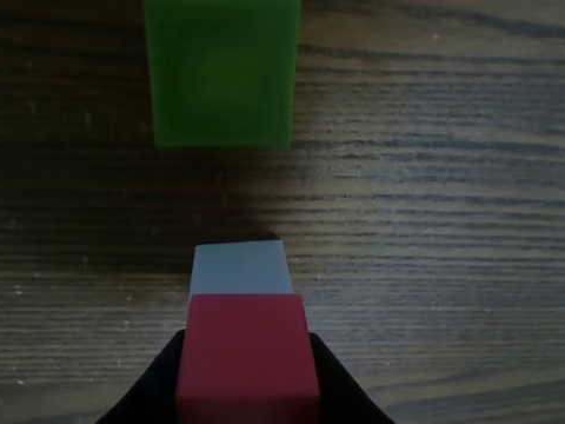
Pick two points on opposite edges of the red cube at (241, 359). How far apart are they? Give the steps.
Actual span ≈ 2.5 cm
Edge pixels: (181, 359), (312, 359)
Span in the image = 312 - 181 = 131 px
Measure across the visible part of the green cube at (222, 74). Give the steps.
Actual span ≈ 2.5 cm
Edge pixels: (150, 74), (293, 74)
Span in the image = 293 - 150 = 143 px
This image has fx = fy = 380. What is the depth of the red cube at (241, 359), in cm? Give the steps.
Distance from the camera = focal length × actual span / span in the image = 380 × 2.5 / 131 = 7.3 cm
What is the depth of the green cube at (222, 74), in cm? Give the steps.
Distance from the camera = focal length × actual span / span in the image = 380 × 2.5 / 143 = 6.6 cm
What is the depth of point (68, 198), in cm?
10.4
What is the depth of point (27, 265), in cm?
11.2
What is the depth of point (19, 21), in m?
0.084
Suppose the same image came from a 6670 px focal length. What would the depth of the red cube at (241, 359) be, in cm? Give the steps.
Distance from the camera = focal length × actual span / span in the image = 6670 × 2.5 / 131 = 127.3 cm
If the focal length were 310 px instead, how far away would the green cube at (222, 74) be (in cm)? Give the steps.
Distance from the camera = focal length × actual span / span in the image = 310 × 2.5 / 143 = 5.4 cm
